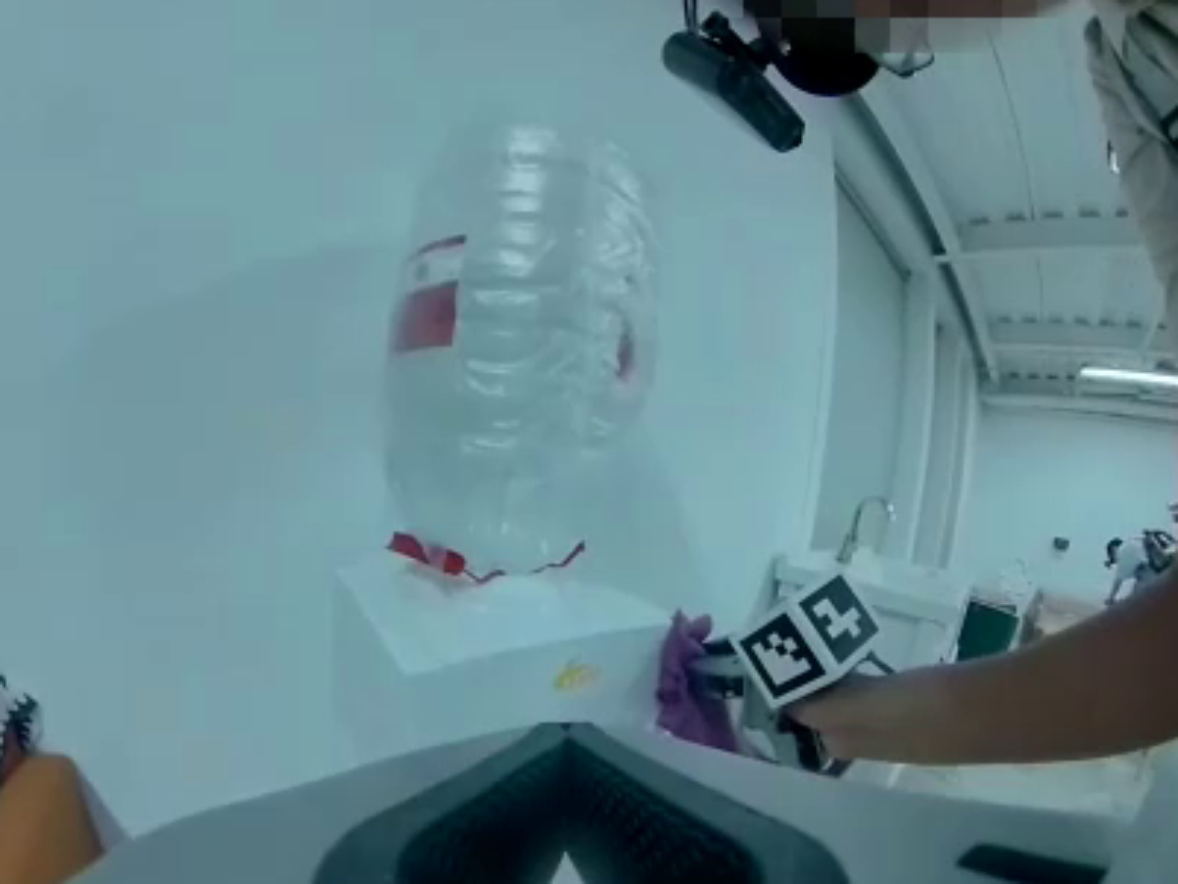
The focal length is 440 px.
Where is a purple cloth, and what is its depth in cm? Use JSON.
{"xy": [691, 715], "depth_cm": 42.1}
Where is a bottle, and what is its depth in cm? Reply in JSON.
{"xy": [521, 336], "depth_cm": 35.9}
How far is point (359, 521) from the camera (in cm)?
60.6
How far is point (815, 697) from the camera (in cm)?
28.2
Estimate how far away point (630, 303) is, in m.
0.406
